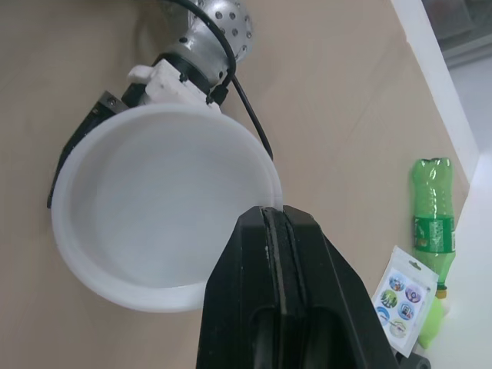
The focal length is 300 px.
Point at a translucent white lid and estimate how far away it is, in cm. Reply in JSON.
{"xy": [154, 200], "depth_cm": 10.6}
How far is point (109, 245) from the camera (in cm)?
10.0
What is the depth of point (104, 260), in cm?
9.8
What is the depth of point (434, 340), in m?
0.528
